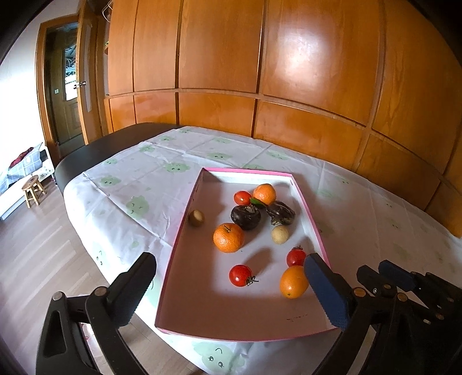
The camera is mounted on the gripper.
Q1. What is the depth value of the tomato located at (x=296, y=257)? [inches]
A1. That's 7.9 in.

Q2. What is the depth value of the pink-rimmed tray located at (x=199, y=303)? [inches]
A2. That's 6.7 in.

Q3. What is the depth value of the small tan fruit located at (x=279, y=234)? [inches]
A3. That's 9.1 in.

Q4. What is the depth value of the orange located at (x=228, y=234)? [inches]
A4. That's 8.2 in.

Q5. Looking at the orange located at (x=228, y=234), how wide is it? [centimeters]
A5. About 3.8 cm across.

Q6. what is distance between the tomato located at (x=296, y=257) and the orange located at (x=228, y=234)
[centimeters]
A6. About 8.9 cm apart.

